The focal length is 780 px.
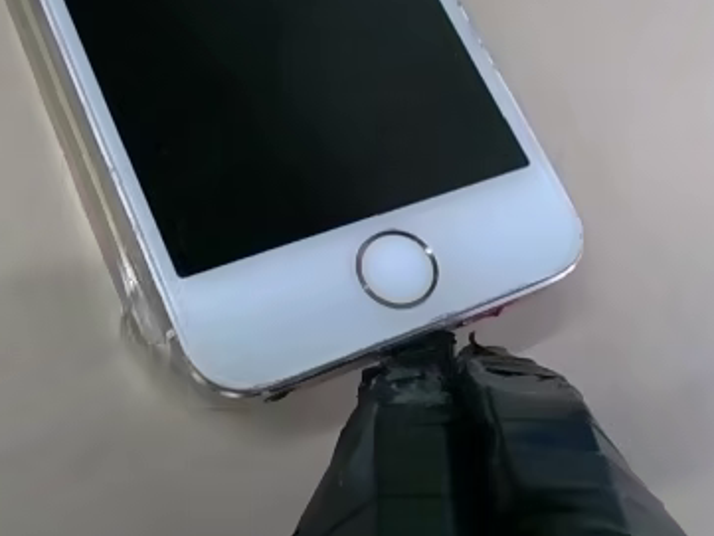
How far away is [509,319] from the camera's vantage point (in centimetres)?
11.4

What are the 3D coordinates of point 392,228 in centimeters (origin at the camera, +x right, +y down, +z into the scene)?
(0.5, -0.5, 10.5)

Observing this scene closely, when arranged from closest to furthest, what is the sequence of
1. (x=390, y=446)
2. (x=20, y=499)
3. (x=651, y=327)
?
(x=390, y=446), (x=20, y=499), (x=651, y=327)

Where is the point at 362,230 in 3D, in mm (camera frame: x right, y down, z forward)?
(1, -5, 103)

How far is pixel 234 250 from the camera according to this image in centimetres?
9.7

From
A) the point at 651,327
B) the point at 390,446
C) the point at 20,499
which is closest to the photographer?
the point at 390,446

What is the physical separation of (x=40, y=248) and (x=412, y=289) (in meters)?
0.049

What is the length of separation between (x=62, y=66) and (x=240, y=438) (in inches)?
2.08

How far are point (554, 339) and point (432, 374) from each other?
3.9cm

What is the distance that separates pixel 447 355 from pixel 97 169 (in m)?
0.050

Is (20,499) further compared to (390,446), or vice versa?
(20,499)

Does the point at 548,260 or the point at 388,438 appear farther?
the point at 548,260

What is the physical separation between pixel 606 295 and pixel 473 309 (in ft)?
0.094

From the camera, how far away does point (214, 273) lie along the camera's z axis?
0.313ft

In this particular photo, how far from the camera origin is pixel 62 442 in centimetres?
9.5

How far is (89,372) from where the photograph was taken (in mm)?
99

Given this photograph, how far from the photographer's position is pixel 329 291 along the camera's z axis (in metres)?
0.099

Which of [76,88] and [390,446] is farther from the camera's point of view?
[76,88]

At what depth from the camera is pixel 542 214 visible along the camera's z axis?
0.114 m

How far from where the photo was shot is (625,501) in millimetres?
63

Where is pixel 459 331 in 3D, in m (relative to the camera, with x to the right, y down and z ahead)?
(0.014, 0.009, 0.108)

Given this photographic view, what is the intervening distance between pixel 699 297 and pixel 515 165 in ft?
0.138

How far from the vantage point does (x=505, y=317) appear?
11.4 centimetres
